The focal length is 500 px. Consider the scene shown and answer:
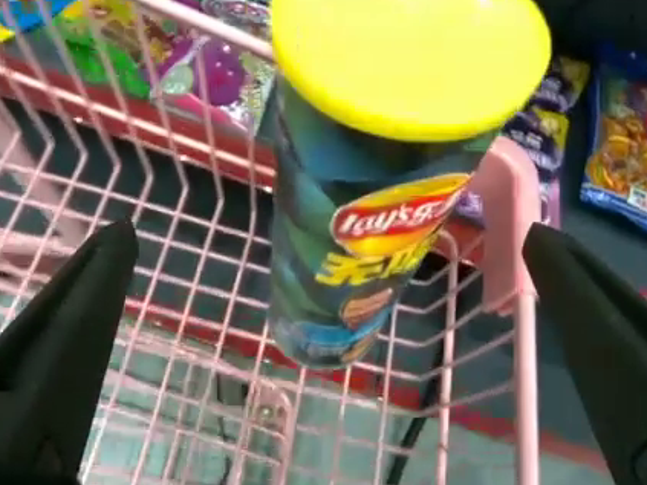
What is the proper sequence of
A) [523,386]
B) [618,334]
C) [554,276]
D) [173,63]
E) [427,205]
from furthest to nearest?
[173,63] > [523,386] > [427,205] > [554,276] > [618,334]

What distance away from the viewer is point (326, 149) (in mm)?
136

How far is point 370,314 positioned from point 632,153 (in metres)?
0.452

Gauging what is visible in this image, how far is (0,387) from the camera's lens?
80 millimetres

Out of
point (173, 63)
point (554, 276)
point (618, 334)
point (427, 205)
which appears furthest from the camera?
point (173, 63)

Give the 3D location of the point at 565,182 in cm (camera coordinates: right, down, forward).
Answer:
(24.9, -6.1, 53.1)

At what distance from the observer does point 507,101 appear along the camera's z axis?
124mm

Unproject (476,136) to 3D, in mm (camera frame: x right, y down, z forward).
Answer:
(38, -26, 128)

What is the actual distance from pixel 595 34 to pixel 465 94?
0.592 meters

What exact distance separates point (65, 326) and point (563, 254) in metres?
0.107

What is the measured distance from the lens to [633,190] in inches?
20.29

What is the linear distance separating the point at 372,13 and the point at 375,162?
0.038 m

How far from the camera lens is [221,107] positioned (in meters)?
0.462

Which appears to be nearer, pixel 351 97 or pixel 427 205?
pixel 351 97

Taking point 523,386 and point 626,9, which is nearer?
point 523,386

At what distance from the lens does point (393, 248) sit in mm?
172

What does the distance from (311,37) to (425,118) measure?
0.035 metres

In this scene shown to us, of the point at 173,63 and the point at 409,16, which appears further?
the point at 173,63

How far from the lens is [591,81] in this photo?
585 mm

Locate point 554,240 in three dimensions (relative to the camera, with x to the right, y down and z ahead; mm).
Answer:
(55, 0, 122)

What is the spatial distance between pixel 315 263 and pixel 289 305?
4.9 cm

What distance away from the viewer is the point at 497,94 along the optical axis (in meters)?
0.124

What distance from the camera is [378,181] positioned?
139 mm
